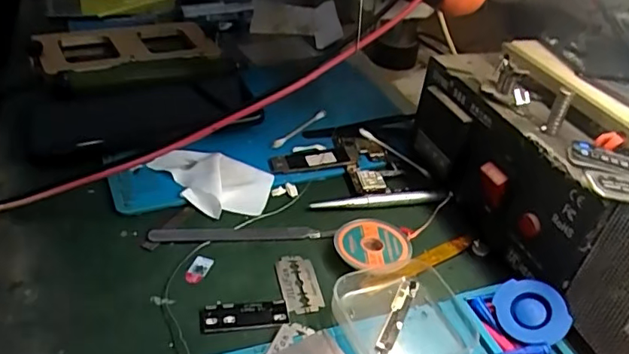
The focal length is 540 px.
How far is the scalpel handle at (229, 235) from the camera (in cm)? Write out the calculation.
Edge pixels: (146, 235), (334, 233)
Physical span: about 11.5 cm
Span in pixels = sqrt((334 - 146)^2 + (235 - 233)^2) = 188 px
Depth = focal length * physical span / span in pixels = 540 * 11.5 / 188 = 33.0 cm
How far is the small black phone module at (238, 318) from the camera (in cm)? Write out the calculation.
Edge pixels: (199, 320), (287, 311)
Physical span: about 4.6 cm
Span in pixels = sqrt((287 - 199)^2 + (320 - 311)^2) = 88 px
Depth = focal length * physical span / span in pixels = 540 * 4.6 / 88 = 28.2 cm
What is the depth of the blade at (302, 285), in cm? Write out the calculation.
Edge pixels: (289, 255), (308, 313)
Physical span: about 3.4 cm
Span in pixels = sqrt((308 - 289)^2 + (313 - 255)^2) = 61 px
Depth = focal length * physical span / span in pixels = 540 * 3.4 / 61 = 30.1 cm
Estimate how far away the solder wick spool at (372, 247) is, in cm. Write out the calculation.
Edge pixels: (334, 247), (409, 239)
Physical span: about 4.5 cm
Span in pixels = sqrt((409 - 334)^2 + (247 - 239)^2) = 75 px
Depth = focal length * physical span / span in pixels = 540 * 4.5 / 75 = 32.4 cm
